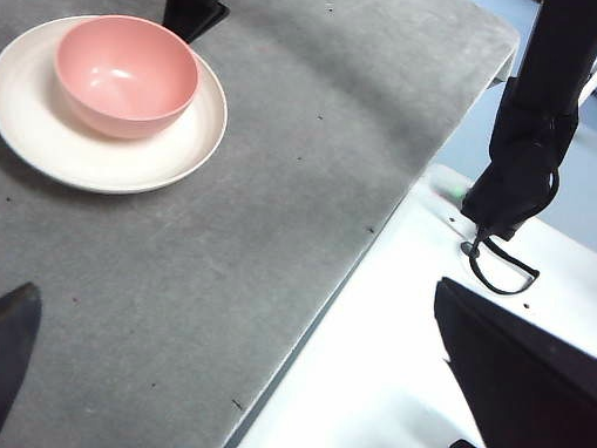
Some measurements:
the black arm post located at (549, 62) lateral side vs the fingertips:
right
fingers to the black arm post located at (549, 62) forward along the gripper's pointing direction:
35 cm
